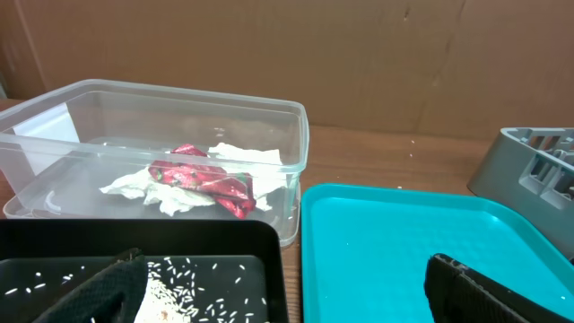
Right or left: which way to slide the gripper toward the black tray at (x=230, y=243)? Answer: Left
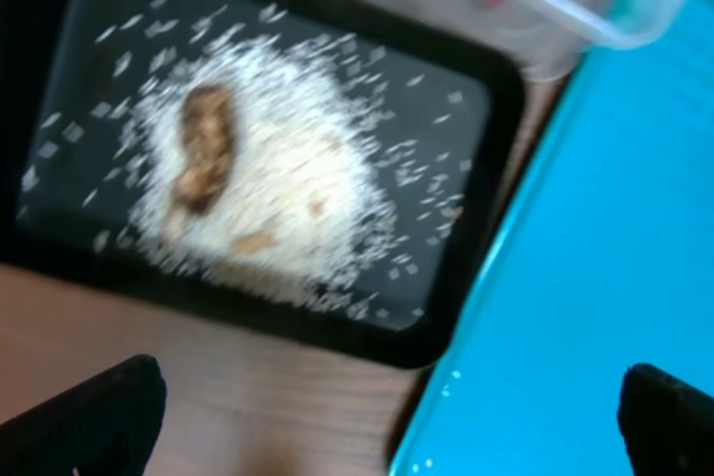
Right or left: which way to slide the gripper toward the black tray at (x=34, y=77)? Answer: Left
